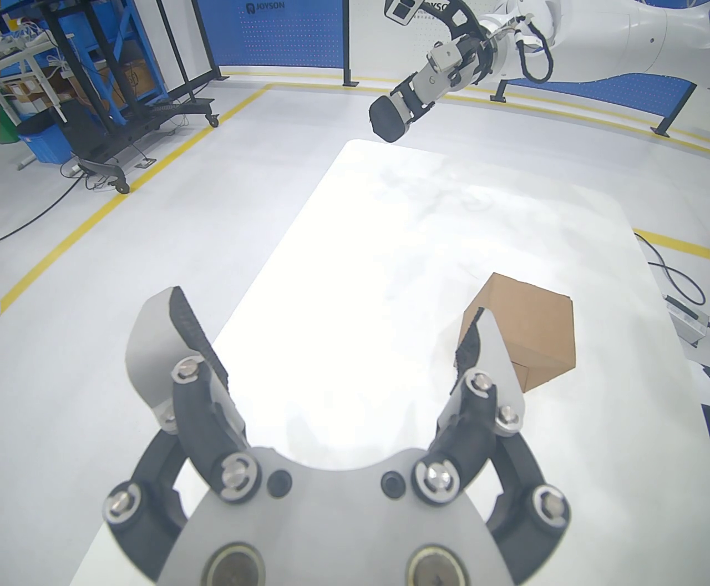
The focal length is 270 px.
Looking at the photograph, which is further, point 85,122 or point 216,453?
point 85,122

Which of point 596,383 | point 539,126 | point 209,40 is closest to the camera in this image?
point 596,383

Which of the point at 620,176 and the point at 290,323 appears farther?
the point at 620,176

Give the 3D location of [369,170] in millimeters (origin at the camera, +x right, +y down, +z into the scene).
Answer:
(62, -261, 537)

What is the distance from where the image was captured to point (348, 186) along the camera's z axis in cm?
50.3

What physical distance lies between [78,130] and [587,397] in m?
2.53

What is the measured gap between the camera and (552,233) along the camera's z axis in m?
0.45

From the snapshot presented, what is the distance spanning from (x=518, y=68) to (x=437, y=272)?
29.8 cm

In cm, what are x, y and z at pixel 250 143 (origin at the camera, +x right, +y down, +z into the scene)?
(-65.7, -113.8, 192.1)

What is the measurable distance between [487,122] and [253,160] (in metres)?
1.88

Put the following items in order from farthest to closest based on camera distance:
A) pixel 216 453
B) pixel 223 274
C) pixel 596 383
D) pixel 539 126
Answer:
1. pixel 539 126
2. pixel 223 274
3. pixel 596 383
4. pixel 216 453

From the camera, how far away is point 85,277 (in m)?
1.21

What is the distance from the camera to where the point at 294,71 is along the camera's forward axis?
2619 mm

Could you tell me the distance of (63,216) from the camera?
4.935 ft

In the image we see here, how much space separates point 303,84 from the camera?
8.715 ft

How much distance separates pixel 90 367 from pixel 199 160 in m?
1.48

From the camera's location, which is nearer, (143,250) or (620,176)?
(143,250)

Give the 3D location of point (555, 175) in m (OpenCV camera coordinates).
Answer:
(1.380, -0.780, 1.614)

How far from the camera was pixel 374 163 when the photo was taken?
0.55 metres

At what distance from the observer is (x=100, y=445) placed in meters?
0.80

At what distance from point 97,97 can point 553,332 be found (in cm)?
257.0

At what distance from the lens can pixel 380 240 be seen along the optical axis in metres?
0.42

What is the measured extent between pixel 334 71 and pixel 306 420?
3.23m
